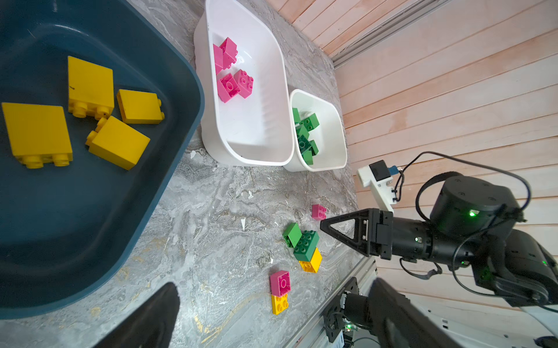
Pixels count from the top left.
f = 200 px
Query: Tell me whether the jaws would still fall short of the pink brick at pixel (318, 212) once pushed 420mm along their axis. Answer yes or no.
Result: No.
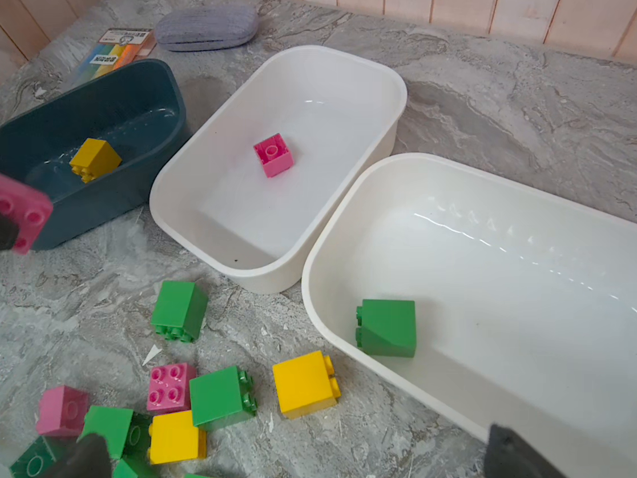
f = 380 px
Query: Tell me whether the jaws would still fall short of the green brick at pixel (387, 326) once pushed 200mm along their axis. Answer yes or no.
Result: No.
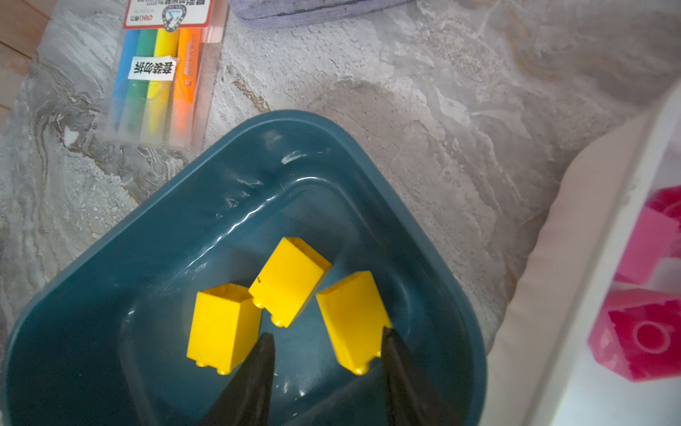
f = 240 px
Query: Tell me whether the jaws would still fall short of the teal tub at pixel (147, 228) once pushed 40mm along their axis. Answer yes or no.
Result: Yes.
